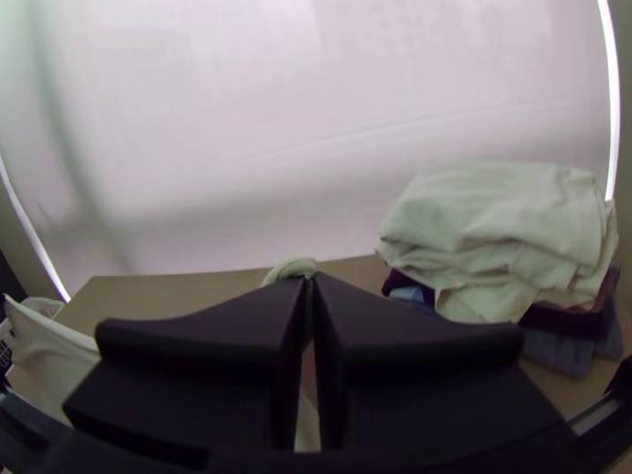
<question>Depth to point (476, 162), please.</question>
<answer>365 mm</answer>
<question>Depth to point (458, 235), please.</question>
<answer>287 mm</answer>
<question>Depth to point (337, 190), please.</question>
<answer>572 mm</answer>
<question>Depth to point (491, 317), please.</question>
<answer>276 mm</answer>
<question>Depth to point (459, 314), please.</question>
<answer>325 mm</answer>
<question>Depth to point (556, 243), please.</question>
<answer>212 mm</answer>
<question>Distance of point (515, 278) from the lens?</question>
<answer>271 mm</answer>
